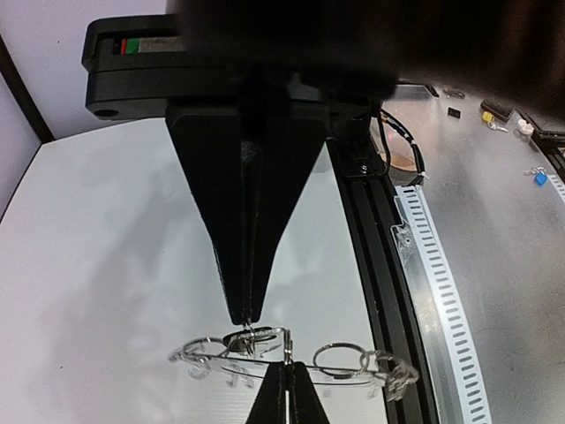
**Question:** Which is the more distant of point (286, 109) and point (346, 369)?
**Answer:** point (346, 369)

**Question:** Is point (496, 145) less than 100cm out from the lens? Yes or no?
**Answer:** yes

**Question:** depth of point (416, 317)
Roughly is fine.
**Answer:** 33cm

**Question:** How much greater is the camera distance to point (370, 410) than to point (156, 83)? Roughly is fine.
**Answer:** 20cm

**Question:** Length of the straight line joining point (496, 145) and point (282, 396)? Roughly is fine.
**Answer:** 65cm

